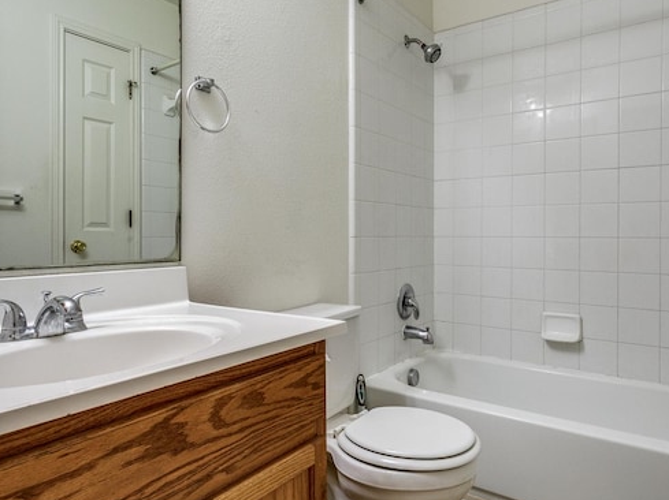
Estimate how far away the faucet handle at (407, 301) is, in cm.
220.5
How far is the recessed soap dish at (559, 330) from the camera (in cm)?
216.4
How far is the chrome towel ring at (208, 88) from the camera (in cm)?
127.8
